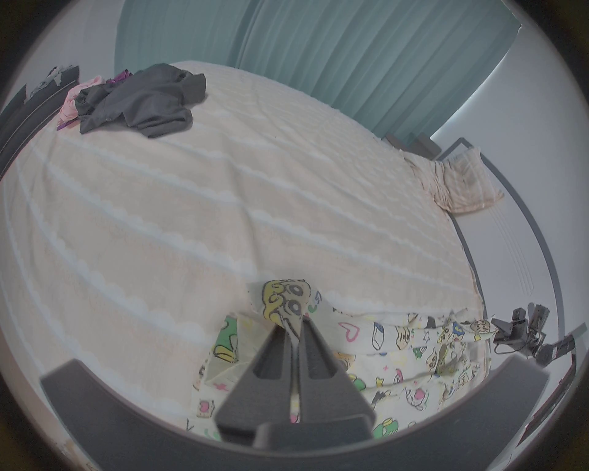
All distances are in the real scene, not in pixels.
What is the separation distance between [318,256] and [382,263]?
0.433 ft

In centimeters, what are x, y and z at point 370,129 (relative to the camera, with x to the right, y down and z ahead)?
(65.4, -91.1, 112.2)

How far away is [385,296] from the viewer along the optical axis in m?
0.221

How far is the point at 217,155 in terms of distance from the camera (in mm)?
225

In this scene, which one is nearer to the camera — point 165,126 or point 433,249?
point 165,126

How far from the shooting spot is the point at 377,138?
0.868 m

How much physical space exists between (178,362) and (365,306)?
0.730 ft

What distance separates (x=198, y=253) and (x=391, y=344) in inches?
9.29

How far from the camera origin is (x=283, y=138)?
0.328 meters

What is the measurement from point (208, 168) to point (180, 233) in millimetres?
109

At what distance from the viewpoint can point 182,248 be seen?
14.4cm

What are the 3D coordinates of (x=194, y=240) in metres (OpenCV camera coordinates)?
(-0.106, 0.006, 0.152)

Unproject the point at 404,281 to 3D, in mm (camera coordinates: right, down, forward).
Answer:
(210, 88, 256)

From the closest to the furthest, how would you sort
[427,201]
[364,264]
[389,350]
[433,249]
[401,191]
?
[389,350]
[364,264]
[433,249]
[401,191]
[427,201]

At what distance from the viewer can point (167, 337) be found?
100 mm

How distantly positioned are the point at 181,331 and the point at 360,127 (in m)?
1.172

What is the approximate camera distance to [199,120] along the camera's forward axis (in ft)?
0.844

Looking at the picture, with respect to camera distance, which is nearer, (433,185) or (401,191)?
(401,191)

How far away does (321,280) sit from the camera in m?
0.191

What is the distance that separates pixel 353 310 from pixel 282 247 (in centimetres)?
12.3

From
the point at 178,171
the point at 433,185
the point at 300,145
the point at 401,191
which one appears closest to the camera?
the point at 178,171

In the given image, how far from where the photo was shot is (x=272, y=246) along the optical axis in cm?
18.6
